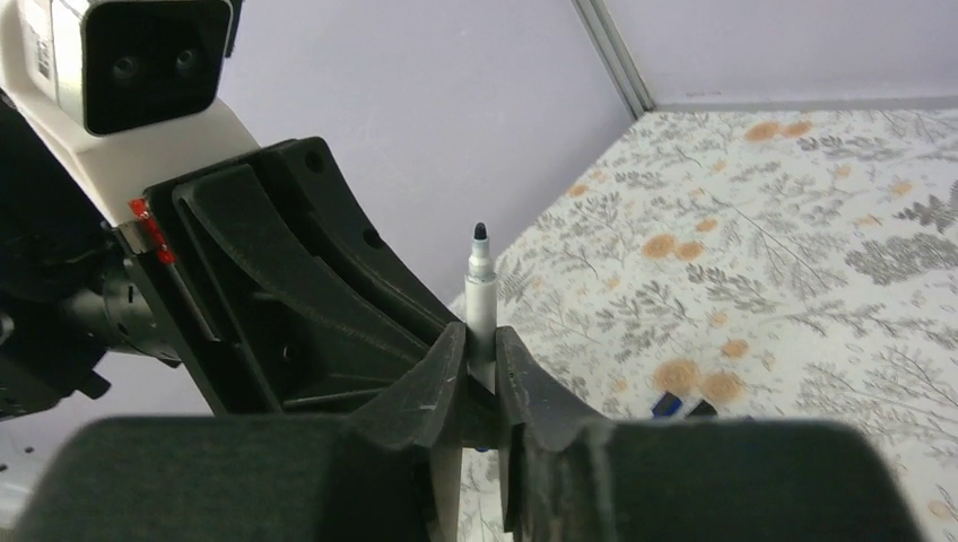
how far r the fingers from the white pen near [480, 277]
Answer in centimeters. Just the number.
2.7

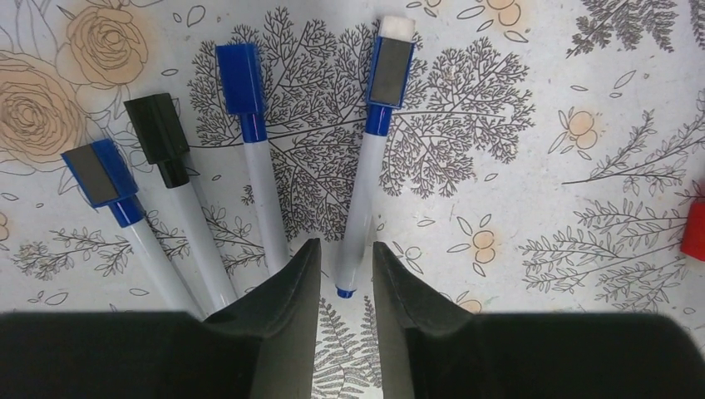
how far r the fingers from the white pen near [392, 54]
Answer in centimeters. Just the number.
7.6

